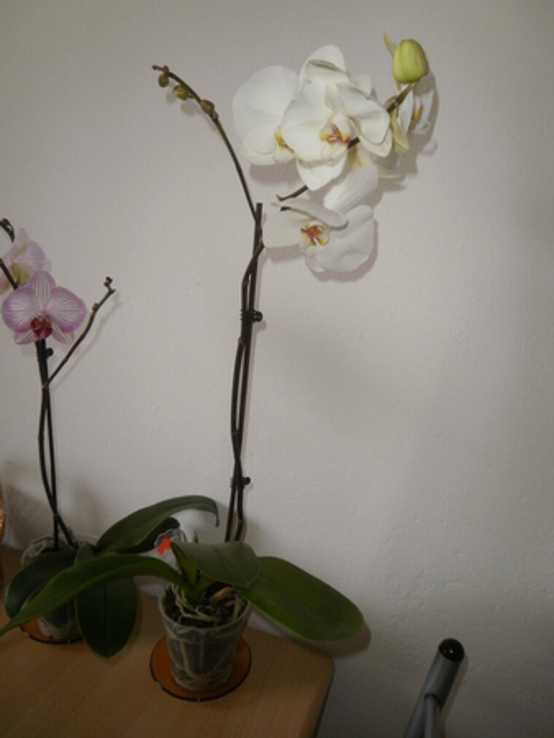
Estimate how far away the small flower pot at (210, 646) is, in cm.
72.4
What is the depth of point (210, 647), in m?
0.664
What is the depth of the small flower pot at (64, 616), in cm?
81.5
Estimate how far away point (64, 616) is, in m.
0.760
